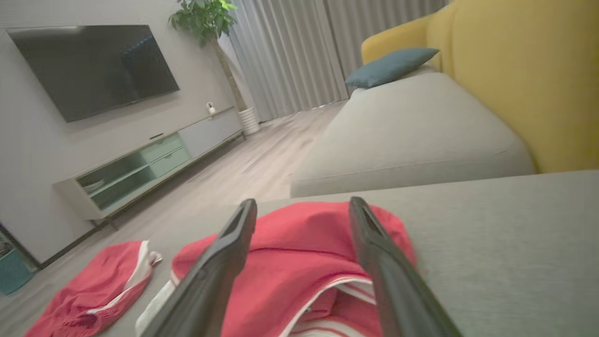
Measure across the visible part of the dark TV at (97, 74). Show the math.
True size ~ 75.1 cm
Edges: (83, 26), (108, 110)
Size in the image = sqrt((108 - 83)**2 + (110 - 26)**2) = 88 px
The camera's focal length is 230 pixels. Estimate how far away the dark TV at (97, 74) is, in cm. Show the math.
Distance = focal length * true size / size in the image = 230 * 75.1 / 88 = 196.3 cm
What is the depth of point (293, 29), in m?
3.35
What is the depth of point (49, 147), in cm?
171.5
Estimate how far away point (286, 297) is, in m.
0.19
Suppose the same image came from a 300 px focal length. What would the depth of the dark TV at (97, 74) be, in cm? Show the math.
Distance = focal length * true size / size in the image = 300 * 75.1 / 88 = 256.0 cm
